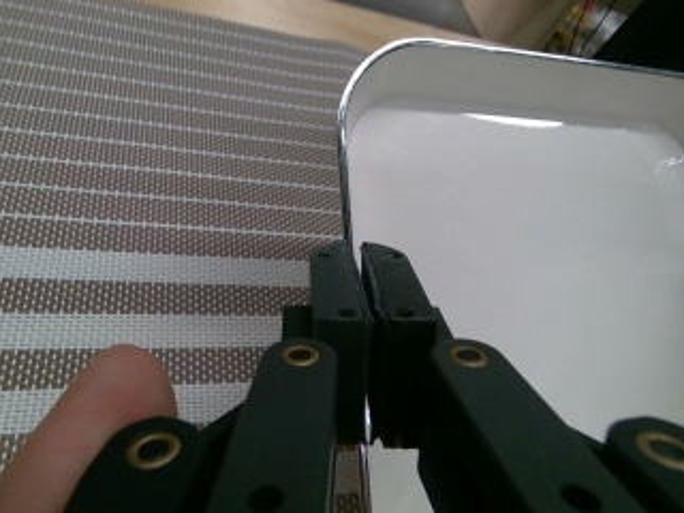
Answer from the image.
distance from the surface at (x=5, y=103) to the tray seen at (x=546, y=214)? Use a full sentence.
The straight-line distance between the surface at (x=5, y=103) and the tray seen at (x=546, y=214) is 207mm.
